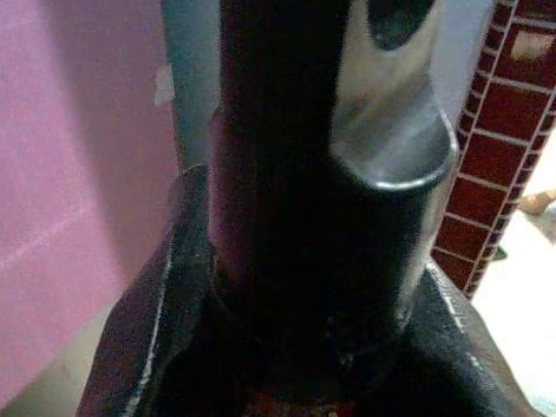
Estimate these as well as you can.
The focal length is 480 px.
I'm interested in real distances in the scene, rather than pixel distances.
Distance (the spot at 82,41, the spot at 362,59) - 39.7 centimetres
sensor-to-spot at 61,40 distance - 36.5 centimetres
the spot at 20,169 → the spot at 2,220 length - 4.3 centimetres
